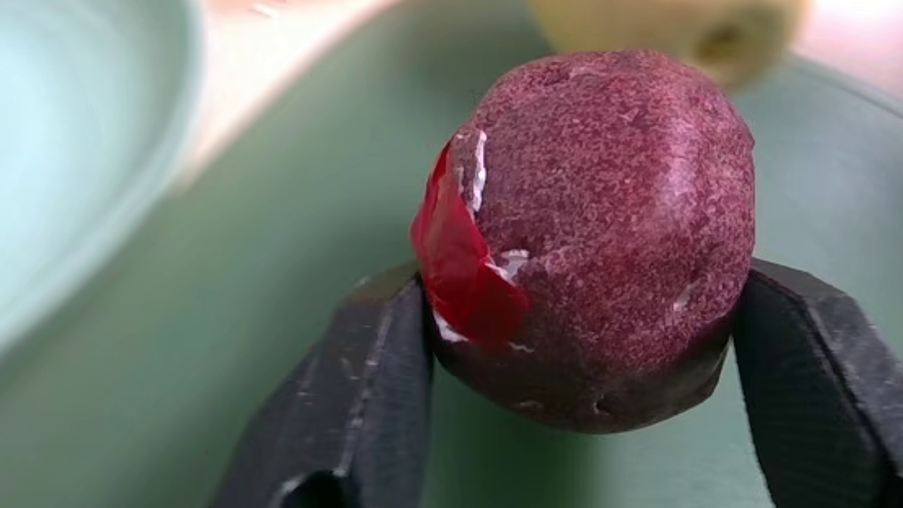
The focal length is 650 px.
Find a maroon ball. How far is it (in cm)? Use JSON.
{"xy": [602, 163], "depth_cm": 8.6}
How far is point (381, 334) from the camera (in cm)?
7.7
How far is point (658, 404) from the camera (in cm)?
9.1
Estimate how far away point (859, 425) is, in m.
0.063
